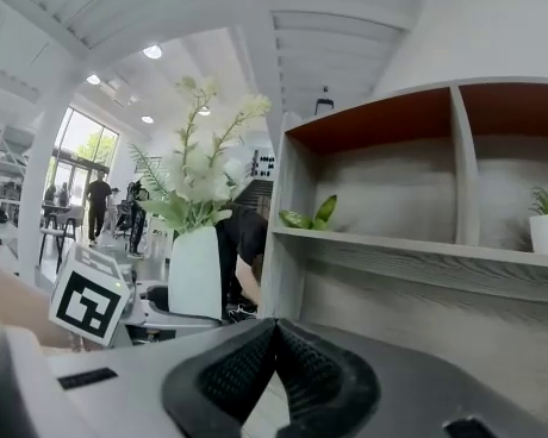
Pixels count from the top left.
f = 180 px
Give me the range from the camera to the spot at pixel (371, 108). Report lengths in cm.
23.7 centimetres.
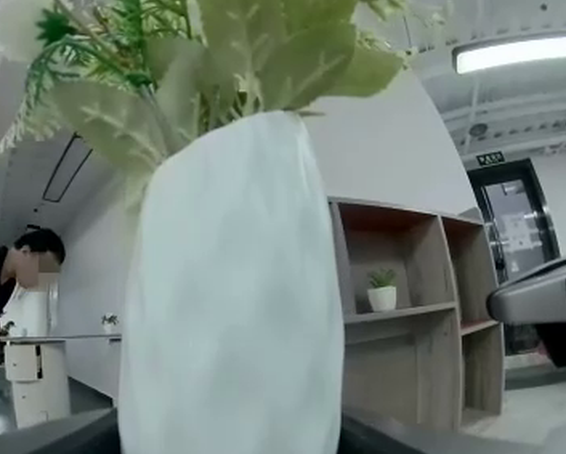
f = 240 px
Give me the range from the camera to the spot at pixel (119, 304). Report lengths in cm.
154.7 centimetres.
